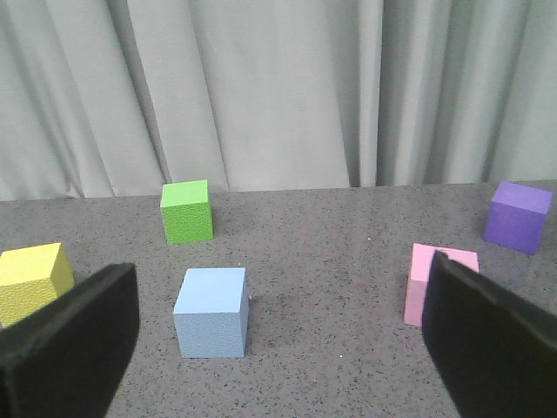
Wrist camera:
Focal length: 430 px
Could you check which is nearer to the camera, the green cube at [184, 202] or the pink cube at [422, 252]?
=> The pink cube.
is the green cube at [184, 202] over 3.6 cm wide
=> Yes.
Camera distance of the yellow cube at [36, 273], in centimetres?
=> 43.8 cm.
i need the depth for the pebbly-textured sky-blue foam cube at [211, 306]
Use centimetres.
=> 38.7 cm.
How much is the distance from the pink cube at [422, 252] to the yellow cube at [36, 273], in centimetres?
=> 39.6 cm.
